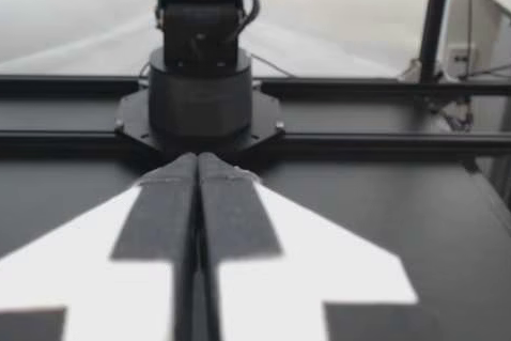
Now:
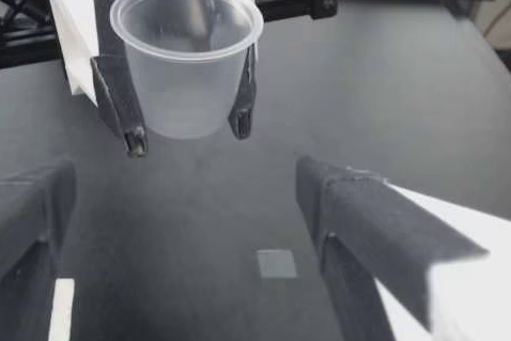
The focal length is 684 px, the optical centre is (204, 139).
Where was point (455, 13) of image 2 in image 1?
[470, 169]
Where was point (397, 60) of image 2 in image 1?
[422, 209]
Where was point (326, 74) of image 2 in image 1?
[368, 222]
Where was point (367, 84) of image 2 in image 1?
[398, 229]
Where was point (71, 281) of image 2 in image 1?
out of view
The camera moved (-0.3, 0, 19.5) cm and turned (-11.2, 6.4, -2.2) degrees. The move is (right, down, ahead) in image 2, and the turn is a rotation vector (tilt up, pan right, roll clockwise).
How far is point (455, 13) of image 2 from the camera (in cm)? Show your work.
Match in image 1: (470, 169)
Lens distortion: small
With the camera's turn undone = (470, 169) rotated by (11.2, -6.4, 2.2) degrees = (388, 44)
Parallax in x = 388 - 455 = -67 px
Pixels from centre = 388 - 204 = 184 px
Depth = (focal length × move right - pixels from centre × move ahead) / parallax = (684 × (-0.3) - 184 × 19.5) / (-67) = (-205.2 - 3588) / (-67) = -3793.2 / (-67) = 56.6 cm
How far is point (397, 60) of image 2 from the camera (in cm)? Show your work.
Match in image 1: (422, 209)
Lens distortion: small
With the camera's turn undone = (422, 209) rotated by (11.2, -6.4, 2.2) degrees = (340, 81)
Parallax in x = 340 - 397 = -57 px
Pixels from centre = 340 - 204 = 136 px
Depth = (focal length × move right - pixels from centre × move ahead) / parallax = (684 × (-0.3) - 136 × 19.5) / (-57) = (-205.2 - 2652) / (-57) = -2857.2 / (-57) = 50.1 cm
